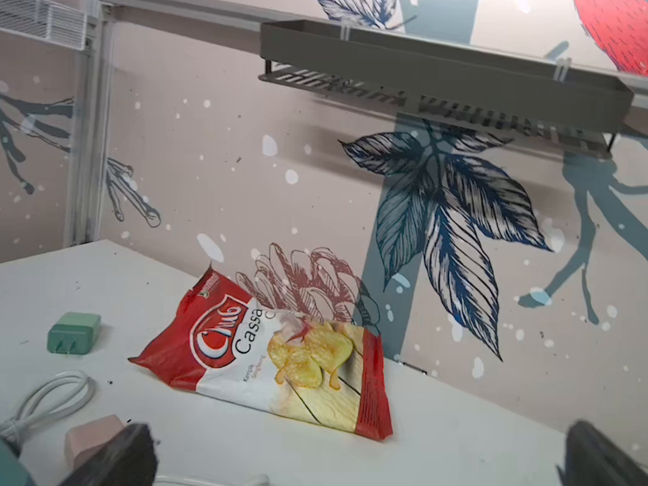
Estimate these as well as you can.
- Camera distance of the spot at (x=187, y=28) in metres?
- 0.696 meters
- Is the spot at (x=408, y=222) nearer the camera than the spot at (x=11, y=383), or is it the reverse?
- the spot at (x=11, y=383)
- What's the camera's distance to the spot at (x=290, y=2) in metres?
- 0.621 meters
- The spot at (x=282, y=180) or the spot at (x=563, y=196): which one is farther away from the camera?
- the spot at (x=282, y=180)
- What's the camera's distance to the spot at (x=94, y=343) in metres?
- 0.527 meters
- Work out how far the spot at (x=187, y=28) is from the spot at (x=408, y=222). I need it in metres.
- 0.482 meters
